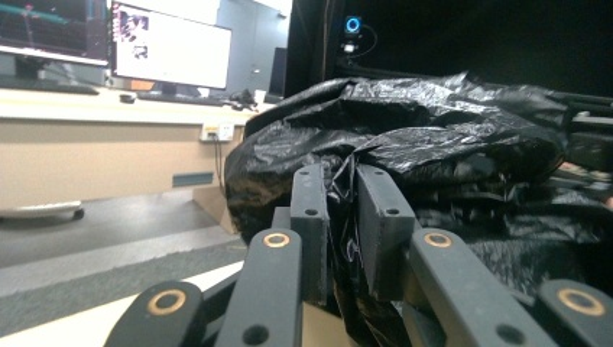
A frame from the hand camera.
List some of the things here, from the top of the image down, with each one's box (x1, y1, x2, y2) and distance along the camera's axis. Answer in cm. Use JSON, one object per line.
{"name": "computer monitor", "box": [0, 0, 108, 80], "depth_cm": 135.2}
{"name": "computer monitor", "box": [111, 1, 231, 94], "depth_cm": 170.2}
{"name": "computer monitor", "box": [269, 48, 286, 97], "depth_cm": 237.5}

